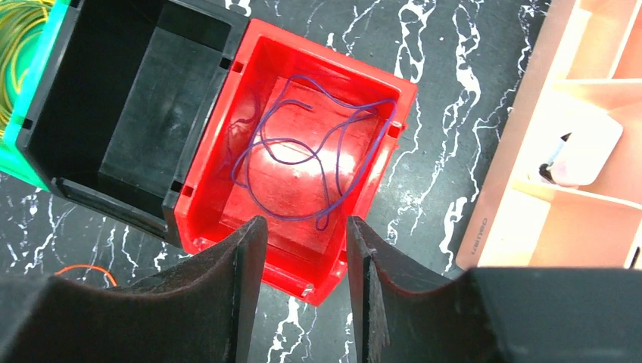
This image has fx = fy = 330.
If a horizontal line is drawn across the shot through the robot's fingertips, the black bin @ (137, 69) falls above it.
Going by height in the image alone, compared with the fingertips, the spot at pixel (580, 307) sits lower.
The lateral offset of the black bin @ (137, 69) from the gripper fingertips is 15.7 cm to the left.
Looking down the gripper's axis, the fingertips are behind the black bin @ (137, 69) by 18.9 cm.
